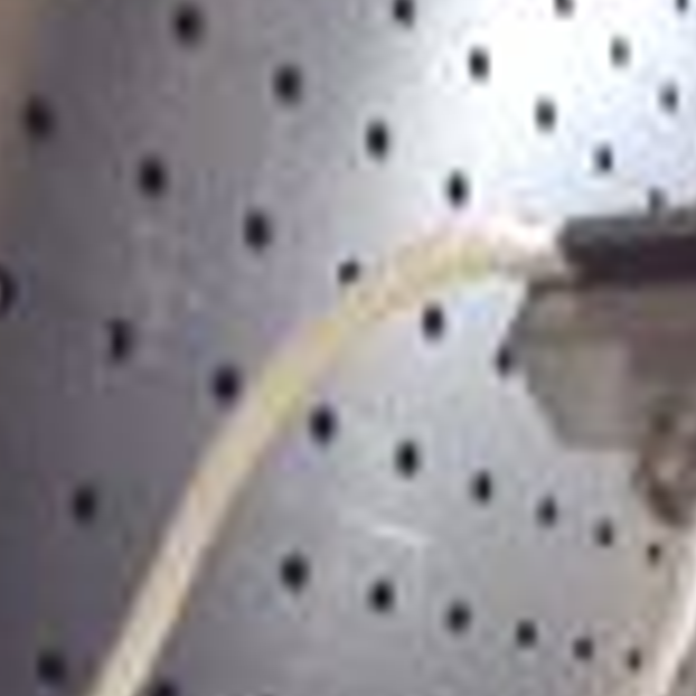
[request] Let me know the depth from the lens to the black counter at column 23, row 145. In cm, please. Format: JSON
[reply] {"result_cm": 17.0}
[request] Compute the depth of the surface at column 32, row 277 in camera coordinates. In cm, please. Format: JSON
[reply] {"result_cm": 17.2}
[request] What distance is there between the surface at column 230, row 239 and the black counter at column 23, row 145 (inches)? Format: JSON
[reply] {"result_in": 1.8}
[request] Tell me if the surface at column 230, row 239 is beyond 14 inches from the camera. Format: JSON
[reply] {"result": false}
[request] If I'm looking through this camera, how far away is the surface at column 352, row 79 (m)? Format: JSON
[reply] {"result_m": 0.211}
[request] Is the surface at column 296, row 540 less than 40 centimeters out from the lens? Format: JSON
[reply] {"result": true}
